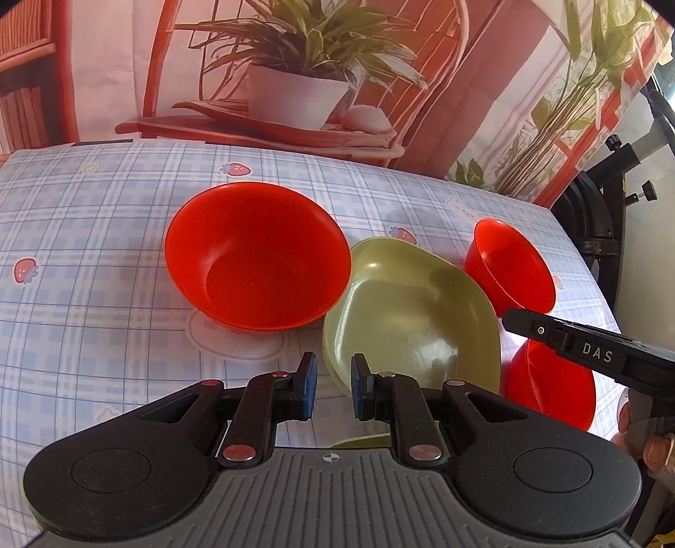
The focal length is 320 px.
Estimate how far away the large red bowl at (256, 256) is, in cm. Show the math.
Real size ≈ 10.4 cm
Opposite edges: (253, 329), (262, 182)
Apparent size = √((262 - 253)² + (329 - 182)²) = 147 px
Distance from the camera = focal length × real size / apparent size = 320 × 10.4 / 147 = 22.6 cm
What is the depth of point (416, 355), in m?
0.24
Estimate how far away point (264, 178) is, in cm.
30.3
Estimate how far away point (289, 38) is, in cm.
29.9
